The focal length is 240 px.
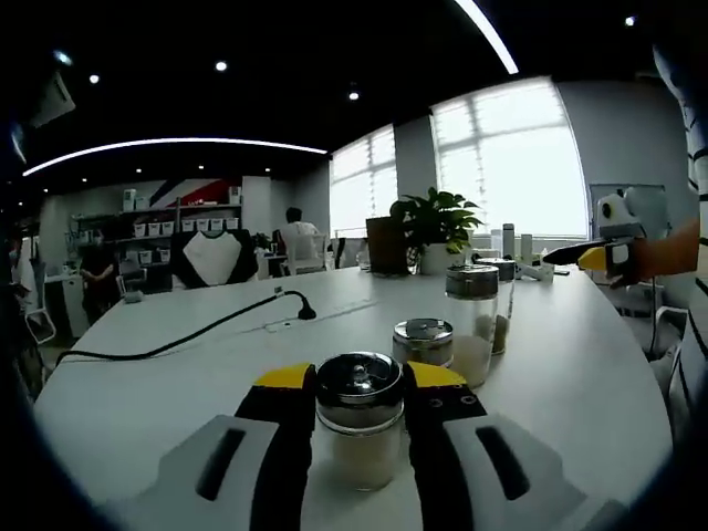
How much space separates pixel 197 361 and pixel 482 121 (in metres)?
2.99

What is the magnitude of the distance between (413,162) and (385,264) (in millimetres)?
2302

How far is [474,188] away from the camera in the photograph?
90.27 inches

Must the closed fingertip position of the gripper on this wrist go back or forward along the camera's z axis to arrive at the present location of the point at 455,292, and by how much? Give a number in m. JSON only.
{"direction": "forward", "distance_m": 0.073}

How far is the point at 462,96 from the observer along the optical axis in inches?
83.18

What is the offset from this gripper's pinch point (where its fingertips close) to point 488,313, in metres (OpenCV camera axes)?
(0.119, -0.004, 0.062)

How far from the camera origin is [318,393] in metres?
0.10

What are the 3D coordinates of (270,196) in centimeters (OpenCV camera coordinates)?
(-210.4, -154.3, 496.7)

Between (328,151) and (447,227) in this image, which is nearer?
(447,227)

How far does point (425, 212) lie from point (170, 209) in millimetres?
4924

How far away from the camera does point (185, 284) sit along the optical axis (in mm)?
847

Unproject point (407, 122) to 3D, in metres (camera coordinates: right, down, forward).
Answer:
(0.648, -1.955, 2.768)

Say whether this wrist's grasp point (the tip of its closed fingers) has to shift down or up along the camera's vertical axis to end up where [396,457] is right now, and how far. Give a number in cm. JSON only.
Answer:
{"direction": "down", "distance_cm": 8.8}

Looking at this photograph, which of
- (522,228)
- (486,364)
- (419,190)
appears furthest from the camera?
(419,190)

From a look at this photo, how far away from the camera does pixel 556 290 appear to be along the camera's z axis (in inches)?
19.69

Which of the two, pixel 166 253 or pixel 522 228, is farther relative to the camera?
pixel 166 253

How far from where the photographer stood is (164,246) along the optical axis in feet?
11.06

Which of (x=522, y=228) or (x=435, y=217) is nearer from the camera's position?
(x=435, y=217)

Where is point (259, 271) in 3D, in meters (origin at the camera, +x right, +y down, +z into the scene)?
(-1.237, 0.107, 2.642)

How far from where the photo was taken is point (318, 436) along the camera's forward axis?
145 mm

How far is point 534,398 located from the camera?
0.15 meters

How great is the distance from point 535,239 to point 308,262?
2.51 metres

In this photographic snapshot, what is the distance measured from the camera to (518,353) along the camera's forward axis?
23.9 cm

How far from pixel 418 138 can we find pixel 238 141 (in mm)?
2676

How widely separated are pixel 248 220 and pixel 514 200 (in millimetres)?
4772

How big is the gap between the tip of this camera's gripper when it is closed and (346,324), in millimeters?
294

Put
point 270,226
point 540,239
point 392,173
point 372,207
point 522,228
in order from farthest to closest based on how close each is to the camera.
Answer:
point 270,226
point 372,207
point 392,173
point 522,228
point 540,239
